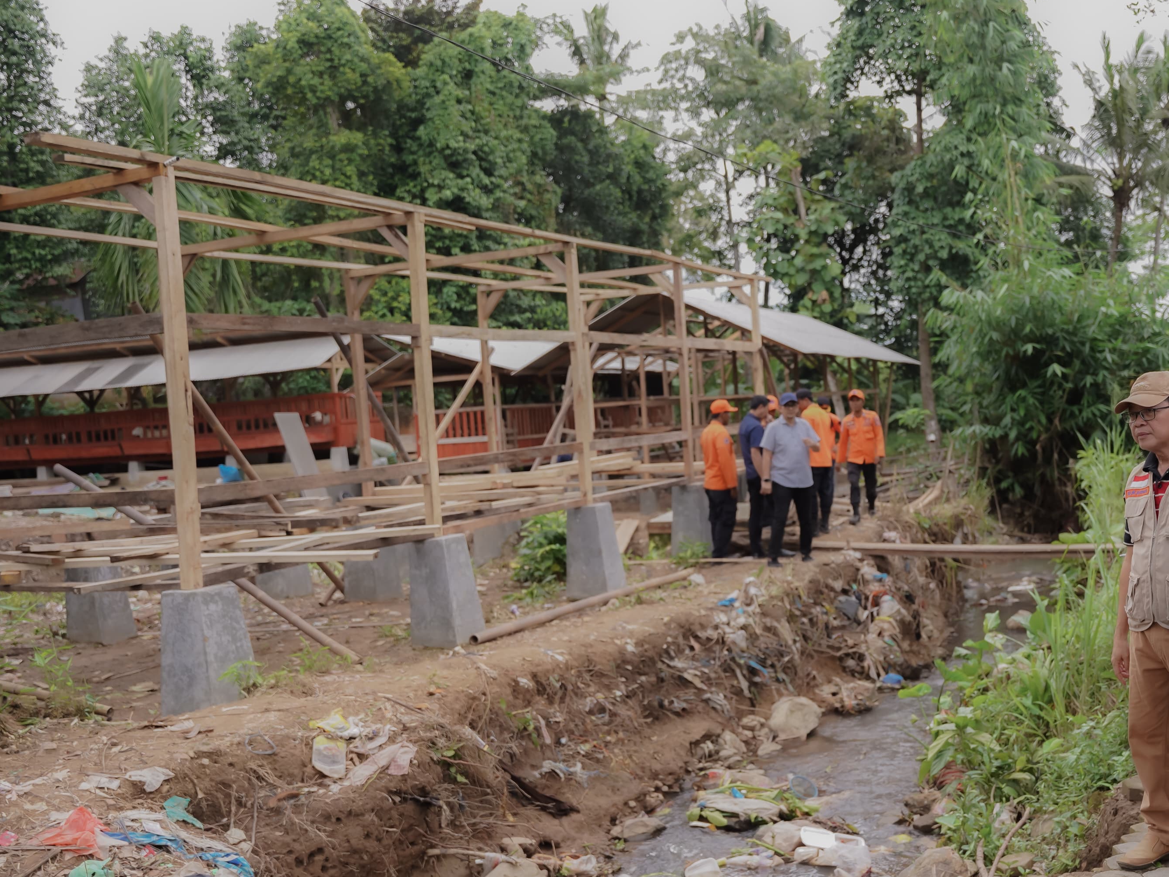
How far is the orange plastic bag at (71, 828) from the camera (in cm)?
487.9
